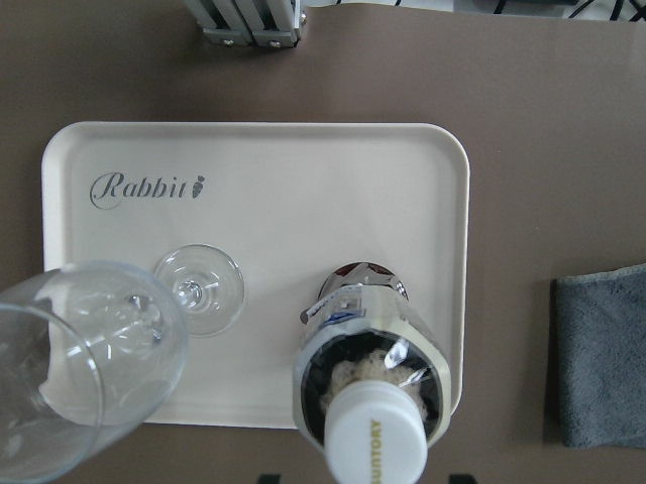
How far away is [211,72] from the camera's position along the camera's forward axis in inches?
13.45

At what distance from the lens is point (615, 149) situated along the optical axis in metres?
0.33

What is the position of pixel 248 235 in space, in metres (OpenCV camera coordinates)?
(-0.056, -0.004, 0.347)

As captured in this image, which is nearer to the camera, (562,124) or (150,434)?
(562,124)

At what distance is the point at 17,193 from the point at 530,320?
15.61 inches

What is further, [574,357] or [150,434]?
[150,434]

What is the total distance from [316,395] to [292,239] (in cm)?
18.0

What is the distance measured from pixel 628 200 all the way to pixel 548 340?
0.12m

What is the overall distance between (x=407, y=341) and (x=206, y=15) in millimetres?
240

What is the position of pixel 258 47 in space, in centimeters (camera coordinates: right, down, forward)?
(-4.7, -14.0, 33.9)

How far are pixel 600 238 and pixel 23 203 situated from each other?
42.9cm

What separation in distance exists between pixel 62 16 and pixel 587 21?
38.0 centimetres

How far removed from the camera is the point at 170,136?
0.34 meters

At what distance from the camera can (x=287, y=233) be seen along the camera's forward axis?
0.35 metres

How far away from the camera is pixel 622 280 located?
1.082ft

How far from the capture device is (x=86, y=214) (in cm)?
35.3

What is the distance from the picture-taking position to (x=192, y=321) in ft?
1.15

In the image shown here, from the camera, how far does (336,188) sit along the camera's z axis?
342mm

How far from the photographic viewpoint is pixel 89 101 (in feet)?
1.14

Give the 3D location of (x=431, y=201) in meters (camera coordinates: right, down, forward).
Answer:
(0.078, -0.029, 0.339)

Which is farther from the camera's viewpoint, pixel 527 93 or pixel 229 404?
pixel 229 404
